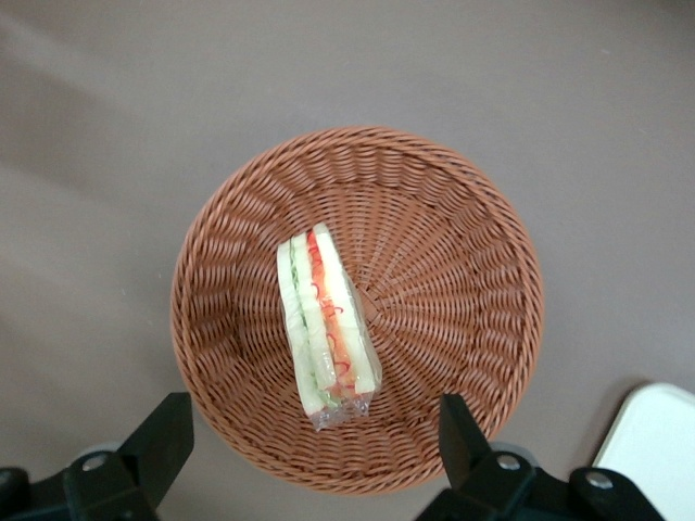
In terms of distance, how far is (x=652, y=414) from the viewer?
0.393 metres

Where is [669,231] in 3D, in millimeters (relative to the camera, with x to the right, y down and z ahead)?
(294, -32, 386)

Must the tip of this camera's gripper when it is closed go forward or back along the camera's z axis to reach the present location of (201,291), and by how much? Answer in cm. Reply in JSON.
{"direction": "forward", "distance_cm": 17.6}

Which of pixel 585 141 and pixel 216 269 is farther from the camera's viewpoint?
pixel 585 141

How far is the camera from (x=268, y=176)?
329 mm

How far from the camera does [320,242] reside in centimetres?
32.8

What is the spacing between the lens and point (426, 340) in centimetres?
36.9

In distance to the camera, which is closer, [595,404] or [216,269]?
[216,269]

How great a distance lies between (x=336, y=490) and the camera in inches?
13.29

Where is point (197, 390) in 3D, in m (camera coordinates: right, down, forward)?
(-0.122, 0.099, 0.335)

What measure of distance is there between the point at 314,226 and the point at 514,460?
0.868 feet

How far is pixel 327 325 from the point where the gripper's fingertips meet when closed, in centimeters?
12.3

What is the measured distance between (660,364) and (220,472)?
42.4cm

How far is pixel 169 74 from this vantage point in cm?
36.5

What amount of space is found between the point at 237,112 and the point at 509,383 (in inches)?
12.70

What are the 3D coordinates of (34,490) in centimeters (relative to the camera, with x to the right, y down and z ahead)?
(-7.7, 5.4, 10.2)

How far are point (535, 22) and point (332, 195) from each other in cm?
23.8

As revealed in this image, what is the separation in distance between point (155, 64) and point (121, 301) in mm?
211

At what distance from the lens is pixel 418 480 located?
13.26 inches

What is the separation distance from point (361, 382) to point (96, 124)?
31.9 cm

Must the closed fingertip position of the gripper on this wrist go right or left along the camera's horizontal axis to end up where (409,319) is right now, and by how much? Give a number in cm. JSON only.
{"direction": "right", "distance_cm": 6.4}

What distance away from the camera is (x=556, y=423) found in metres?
0.395

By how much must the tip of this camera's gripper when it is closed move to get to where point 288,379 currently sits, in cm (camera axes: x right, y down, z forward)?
(-4.3, 4.8, 21.0)

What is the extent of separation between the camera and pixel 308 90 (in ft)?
1.211

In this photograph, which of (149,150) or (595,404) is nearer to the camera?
(149,150)
